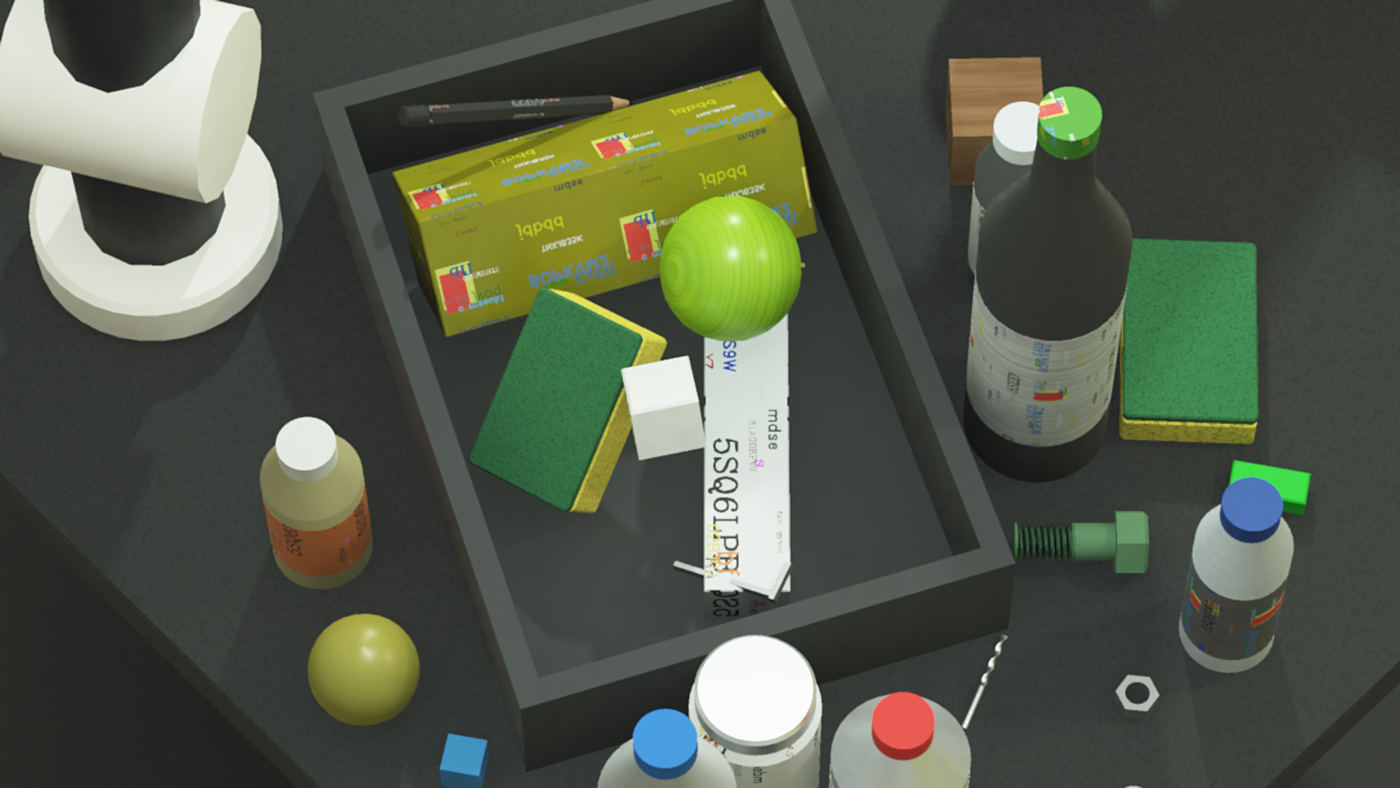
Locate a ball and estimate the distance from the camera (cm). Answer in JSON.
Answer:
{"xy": [363, 669], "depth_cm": 236.6}

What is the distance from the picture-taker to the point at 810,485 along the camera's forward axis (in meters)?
2.473

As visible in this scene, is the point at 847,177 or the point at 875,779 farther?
the point at 847,177

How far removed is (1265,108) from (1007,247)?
33.3 centimetres

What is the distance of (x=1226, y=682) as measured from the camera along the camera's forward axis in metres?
2.419

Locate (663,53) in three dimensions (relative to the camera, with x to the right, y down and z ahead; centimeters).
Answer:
(-2.0, -18.5, 255.8)

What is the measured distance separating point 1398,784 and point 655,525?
2.691ft

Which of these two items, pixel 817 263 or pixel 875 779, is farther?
pixel 817 263

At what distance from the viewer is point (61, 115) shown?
2377 mm

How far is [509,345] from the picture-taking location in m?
2.515

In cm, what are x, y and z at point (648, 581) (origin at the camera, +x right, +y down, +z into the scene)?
(-2.7, 9.7, 244.6)

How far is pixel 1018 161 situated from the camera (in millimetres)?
2415

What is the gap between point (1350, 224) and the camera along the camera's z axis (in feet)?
8.370

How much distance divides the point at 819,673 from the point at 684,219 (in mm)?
245

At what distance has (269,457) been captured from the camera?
2.391 m

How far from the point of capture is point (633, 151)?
246.9 cm

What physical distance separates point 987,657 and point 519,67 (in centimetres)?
40.7
